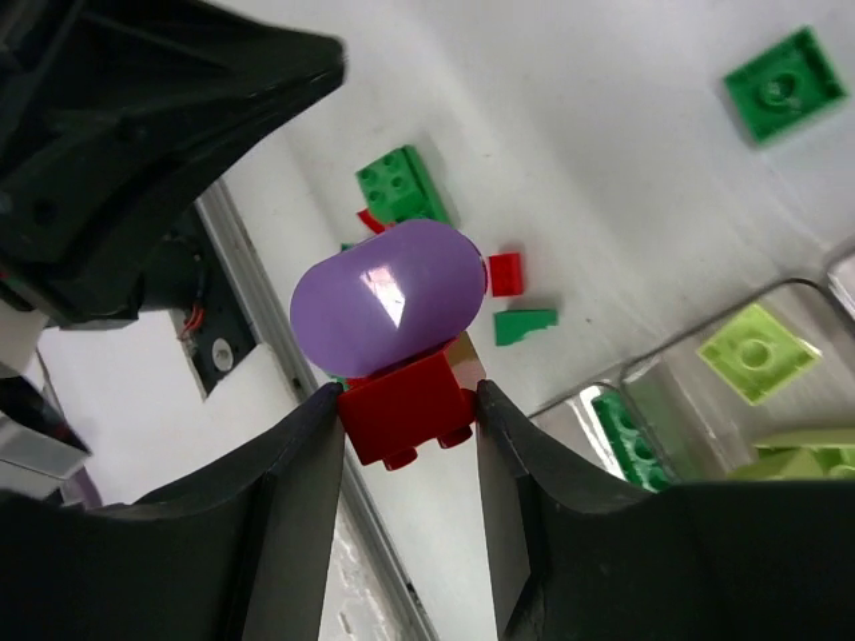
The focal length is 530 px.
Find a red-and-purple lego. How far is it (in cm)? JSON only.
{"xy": [405, 423], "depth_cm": 13.7}
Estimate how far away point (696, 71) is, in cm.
23.7
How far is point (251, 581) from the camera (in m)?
0.066
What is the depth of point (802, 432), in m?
0.222
